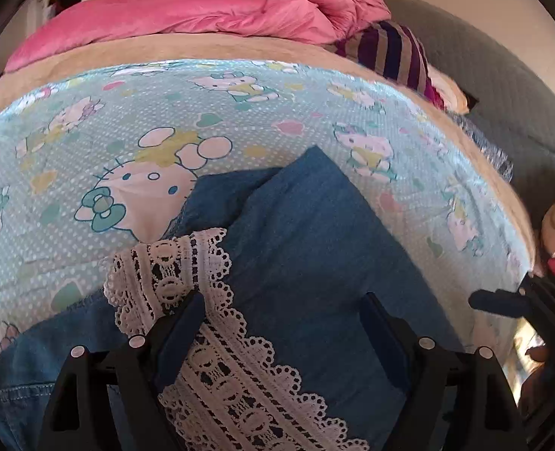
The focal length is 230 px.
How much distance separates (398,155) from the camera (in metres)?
0.275

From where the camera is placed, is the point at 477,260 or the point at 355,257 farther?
the point at 477,260

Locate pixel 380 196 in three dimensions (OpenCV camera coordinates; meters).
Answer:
(0.100, -0.028, 0.209)

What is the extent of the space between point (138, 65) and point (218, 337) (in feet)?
1.341

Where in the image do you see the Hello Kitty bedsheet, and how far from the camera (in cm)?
(246,111), 23.5 cm

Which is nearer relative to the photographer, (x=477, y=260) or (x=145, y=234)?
(x=145, y=234)

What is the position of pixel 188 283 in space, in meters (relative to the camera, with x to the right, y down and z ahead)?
(-0.045, 0.029, 0.109)

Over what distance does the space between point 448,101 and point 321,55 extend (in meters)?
0.627

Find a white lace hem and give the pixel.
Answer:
(224, 363)

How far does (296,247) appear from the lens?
5.44 inches

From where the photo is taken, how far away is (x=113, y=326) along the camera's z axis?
0.285ft

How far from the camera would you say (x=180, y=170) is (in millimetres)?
166

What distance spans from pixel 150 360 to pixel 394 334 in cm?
9.1

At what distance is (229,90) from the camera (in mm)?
256

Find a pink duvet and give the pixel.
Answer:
(194, 16)

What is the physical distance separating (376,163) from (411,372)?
231mm

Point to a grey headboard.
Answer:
[511, 99]

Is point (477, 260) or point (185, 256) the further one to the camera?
point (477, 260)

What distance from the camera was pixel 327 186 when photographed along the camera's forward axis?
0.546 ft

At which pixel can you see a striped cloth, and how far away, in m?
(393,54), 0.598 m

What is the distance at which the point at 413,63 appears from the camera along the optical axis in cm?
59.8

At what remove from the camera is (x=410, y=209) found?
212 mm
